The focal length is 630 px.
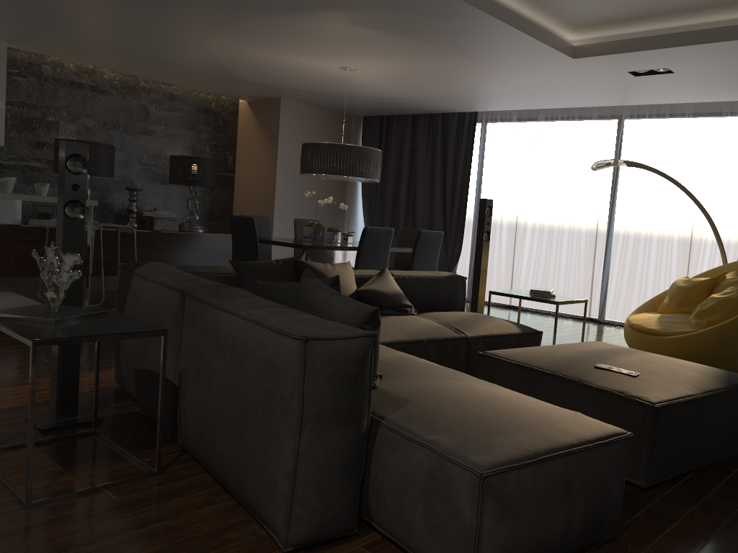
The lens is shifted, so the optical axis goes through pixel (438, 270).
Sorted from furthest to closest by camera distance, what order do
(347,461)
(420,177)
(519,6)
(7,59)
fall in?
(420,177), (7,59), (519,6), (347,461)

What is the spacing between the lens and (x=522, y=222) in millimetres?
8271

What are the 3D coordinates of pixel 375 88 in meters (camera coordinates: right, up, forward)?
(-0.71, 2.06, 7.19)

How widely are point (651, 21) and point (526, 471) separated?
408 centimetres

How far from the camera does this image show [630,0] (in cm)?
440

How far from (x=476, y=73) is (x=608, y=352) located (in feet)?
12.0

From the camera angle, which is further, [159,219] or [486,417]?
[159,219]

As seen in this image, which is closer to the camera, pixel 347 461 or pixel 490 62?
pixel 347 461

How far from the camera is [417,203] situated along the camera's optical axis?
29.3ft

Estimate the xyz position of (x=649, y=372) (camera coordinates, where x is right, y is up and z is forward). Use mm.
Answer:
(989, -481, 2973)

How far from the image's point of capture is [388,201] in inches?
360

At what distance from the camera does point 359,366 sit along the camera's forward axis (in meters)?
1.97

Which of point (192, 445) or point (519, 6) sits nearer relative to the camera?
point (192, 445)

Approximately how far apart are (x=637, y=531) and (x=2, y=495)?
2208 millimetres

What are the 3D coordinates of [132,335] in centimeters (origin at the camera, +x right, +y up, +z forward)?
(-110, -23, 228)

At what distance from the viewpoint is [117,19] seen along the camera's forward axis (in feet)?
17.1

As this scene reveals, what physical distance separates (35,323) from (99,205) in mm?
5980

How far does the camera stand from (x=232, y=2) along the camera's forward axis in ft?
15.0

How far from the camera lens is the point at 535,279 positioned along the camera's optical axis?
8.14 m

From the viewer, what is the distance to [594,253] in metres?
7.69

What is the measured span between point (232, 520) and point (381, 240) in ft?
12.0

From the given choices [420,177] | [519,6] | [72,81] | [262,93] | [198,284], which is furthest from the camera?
[420,177]

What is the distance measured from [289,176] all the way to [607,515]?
719 centimetres
